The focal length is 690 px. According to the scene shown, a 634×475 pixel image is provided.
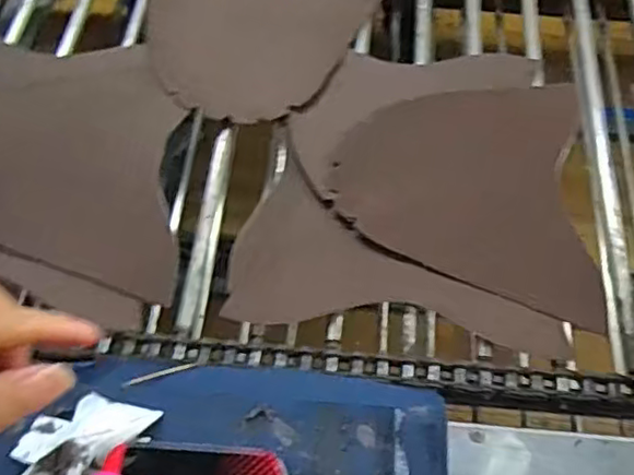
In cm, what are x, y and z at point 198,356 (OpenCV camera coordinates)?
(-8.9, 8.9, 51.6)

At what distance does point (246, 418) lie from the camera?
465 mm

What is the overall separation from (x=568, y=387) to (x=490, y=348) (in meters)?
0.064

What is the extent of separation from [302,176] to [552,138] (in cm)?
23.3

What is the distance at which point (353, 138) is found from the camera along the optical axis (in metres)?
0.614

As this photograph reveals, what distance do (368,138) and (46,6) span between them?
389 mm

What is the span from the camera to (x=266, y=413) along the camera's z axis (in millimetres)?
468

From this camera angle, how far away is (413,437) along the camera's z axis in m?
0.461

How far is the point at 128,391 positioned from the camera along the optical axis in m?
0.471

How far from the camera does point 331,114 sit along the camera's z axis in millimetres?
628

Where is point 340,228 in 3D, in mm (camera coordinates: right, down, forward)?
(19, -7, 564)

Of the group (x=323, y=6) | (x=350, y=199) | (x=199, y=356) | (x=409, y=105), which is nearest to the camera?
(x=199, y=356)

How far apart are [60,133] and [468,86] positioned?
0.383 metres

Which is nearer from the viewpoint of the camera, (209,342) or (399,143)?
(209,342)

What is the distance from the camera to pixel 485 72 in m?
0.664

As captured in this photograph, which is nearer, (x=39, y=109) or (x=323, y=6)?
(x=39, y=109)

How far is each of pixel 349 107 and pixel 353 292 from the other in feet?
0.617

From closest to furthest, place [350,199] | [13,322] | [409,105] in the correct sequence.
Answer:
[13,322]
[350,199]
[409,105]

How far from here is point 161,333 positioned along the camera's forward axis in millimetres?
527

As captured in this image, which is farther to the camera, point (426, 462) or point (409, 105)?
point (409, 105)

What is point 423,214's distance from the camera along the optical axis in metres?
0.578

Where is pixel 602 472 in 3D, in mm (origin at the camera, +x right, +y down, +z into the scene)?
(194, 159, 460)

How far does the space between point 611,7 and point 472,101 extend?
223 mm
